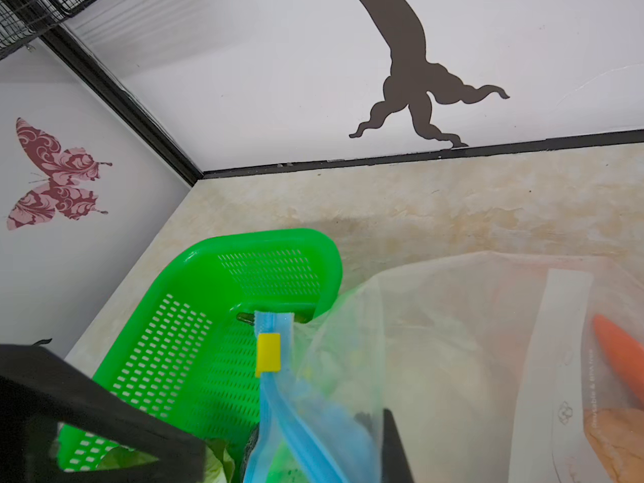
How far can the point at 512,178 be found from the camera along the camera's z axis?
385 mm

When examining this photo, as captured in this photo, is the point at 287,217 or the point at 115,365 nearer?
the point at 115,365

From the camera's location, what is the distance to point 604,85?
1.130 feet

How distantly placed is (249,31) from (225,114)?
18.5cm

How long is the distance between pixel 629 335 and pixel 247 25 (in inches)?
22.29

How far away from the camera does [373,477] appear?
0.069 meters

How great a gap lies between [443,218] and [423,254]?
0.052 m

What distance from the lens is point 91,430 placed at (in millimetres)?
138

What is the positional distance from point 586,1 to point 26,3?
31.51 inches

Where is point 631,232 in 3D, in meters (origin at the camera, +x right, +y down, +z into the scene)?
(0.292, -0.008, 0.281)

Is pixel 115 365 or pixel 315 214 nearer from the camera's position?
pixel 115 365

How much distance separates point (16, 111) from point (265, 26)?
0.458 metres

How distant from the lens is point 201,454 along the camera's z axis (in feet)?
0.474

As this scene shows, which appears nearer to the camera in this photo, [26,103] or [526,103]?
[526,103]

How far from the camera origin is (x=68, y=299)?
71.4 centimetres

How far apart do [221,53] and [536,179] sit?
0.502 m

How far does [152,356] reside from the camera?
435mm

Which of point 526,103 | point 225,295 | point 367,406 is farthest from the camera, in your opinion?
point 225,295

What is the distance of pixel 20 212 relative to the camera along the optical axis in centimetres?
65.9

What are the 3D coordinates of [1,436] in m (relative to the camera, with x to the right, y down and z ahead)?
(-0.111, 0.064, 0.140)

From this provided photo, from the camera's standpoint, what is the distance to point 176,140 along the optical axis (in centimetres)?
80.0

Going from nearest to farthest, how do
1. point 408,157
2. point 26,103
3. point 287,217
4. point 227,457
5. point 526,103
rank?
point 227,457 → point 526,103 → point 408,157 → point 287,217 → point 26,103

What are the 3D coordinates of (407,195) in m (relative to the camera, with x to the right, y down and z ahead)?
(0.120, -0.060, 0.459)
